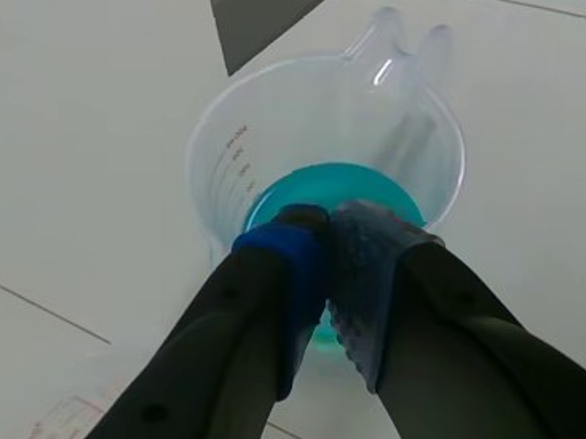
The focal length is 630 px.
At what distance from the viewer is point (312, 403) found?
0.845 ft

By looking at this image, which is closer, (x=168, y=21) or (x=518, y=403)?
(x=518, y=403)

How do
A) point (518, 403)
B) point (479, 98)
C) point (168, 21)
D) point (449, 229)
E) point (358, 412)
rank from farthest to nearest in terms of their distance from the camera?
point (168, 21) > point (479, 98) > point (449, 229) > point (358, 412) > point (518, 403)

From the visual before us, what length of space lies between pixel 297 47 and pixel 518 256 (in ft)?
0.546

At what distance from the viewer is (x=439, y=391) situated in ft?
0.296

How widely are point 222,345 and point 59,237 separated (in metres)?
0.257

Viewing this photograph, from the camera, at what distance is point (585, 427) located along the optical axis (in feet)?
0.221

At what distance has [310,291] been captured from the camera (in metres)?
0.117

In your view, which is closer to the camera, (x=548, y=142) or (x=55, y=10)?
(x=548, y=142)

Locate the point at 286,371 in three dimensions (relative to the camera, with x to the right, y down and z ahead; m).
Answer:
(-0.001, 0.026, 0.109)

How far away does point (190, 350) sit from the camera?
8.0 cm

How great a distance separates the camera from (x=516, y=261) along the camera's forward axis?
275 millimetres

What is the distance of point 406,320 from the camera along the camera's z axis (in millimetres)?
100

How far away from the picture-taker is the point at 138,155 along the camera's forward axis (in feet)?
1.089

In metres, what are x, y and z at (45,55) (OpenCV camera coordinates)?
(-0.152, -0.101, 0.378)

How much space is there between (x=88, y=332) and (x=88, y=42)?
0.188m

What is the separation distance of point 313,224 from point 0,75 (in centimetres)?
32.4

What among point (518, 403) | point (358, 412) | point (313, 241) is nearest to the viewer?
point (518, 403)

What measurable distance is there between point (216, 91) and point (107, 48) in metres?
0.082

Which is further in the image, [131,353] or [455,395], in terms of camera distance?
[131,353]

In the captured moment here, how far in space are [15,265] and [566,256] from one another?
0.259 m

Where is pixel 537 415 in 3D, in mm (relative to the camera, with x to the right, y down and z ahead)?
(27, 21, 69)

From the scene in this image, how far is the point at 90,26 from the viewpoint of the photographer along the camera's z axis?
38.5 cm
